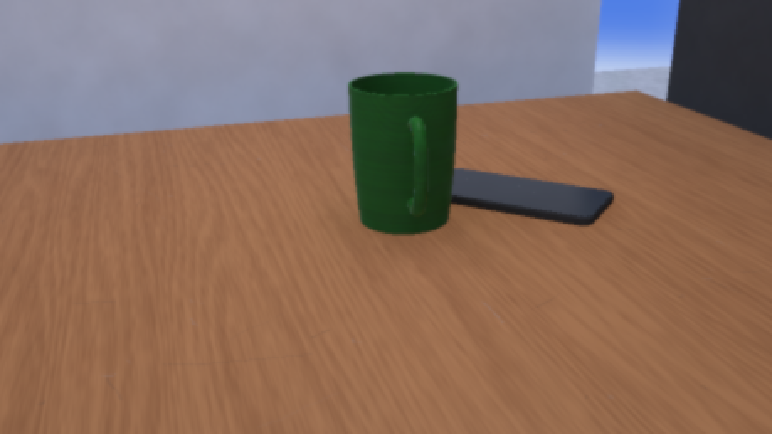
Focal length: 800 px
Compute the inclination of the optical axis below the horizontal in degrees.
21

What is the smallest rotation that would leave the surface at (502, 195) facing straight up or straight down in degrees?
2

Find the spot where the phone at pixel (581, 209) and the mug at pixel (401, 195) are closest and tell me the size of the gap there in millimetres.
10

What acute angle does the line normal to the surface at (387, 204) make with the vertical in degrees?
85

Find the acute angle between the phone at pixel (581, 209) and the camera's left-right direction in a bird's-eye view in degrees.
30

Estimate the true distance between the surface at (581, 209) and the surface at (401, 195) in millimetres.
154

